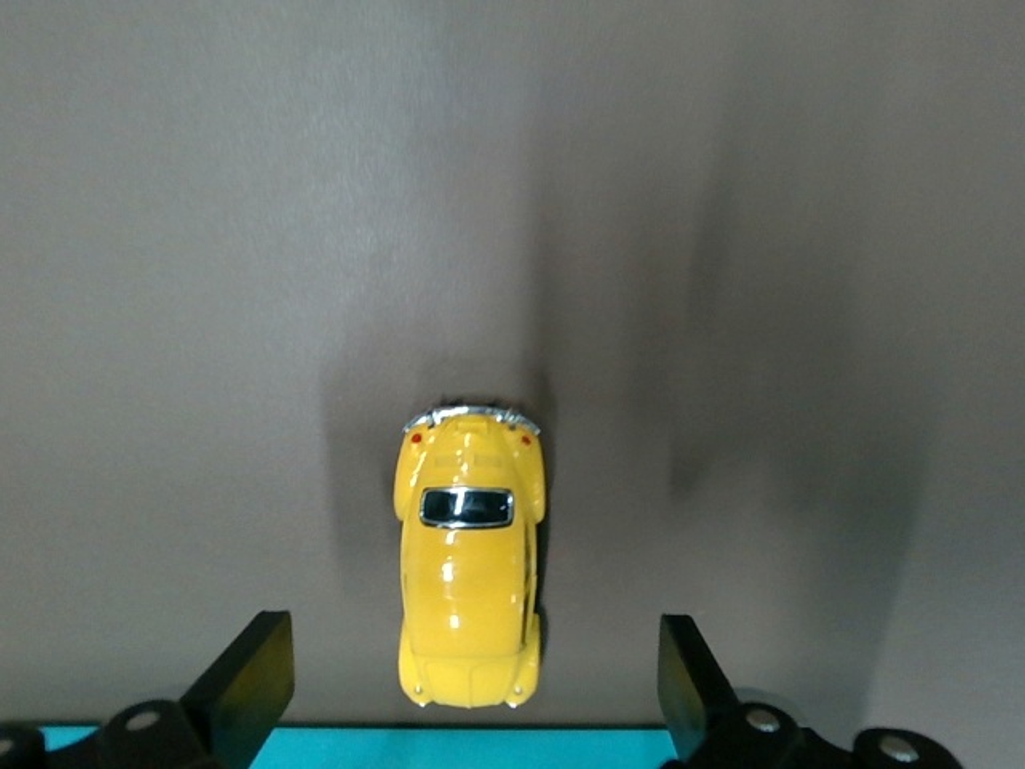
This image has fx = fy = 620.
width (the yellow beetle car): 4 centimetres
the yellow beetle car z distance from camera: 18 centimetres
